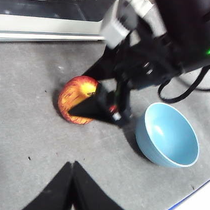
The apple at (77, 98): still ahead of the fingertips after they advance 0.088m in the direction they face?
Yes
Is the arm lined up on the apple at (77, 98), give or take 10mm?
No
